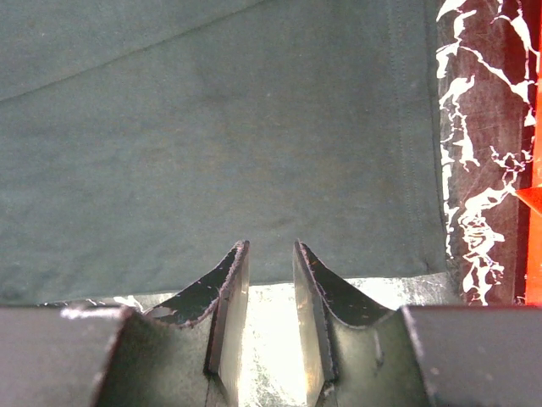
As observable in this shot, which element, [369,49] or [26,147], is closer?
[369,49]

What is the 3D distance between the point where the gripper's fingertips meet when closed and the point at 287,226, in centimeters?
10.3

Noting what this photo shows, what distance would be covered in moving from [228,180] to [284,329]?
0.148m

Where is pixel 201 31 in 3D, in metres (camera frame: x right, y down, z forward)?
(-0.045, -0.107, 0.200)

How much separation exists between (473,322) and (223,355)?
0.202 ft

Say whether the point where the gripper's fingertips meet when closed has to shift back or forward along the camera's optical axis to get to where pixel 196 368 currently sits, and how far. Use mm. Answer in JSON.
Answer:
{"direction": "back", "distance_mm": 95}

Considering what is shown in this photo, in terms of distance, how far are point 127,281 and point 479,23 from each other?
0.321 meters

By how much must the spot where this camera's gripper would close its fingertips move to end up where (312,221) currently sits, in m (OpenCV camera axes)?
(0.030, -0.009, 0.097)

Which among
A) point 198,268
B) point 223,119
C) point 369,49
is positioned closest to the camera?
point 369,49

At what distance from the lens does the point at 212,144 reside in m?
0.231

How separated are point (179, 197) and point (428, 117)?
0.180 metres

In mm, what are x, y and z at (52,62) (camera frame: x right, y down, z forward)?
(-150, -98, 222)

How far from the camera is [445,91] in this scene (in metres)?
0.195

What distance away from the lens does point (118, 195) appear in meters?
0.261

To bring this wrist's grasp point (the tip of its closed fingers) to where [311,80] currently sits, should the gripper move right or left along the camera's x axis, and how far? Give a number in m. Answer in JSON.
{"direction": "right", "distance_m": 0.024}

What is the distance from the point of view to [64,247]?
0.961ft

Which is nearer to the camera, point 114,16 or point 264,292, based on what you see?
point 114,16

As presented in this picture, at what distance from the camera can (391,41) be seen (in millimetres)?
188

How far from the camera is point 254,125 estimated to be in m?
0.221

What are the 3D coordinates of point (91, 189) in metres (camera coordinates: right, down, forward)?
(-0.146, -0.014, 0.262)

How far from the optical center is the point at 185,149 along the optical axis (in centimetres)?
23.5

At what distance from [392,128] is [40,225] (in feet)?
0.973

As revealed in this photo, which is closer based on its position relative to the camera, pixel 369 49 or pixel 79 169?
pixel 369 49

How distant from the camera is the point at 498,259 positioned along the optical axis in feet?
0.780

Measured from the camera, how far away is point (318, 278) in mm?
101

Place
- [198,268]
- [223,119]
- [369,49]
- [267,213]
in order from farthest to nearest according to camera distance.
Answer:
[198,268] > [267,213] > [223,119] > [369,49]

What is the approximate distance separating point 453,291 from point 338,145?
14.8 cm
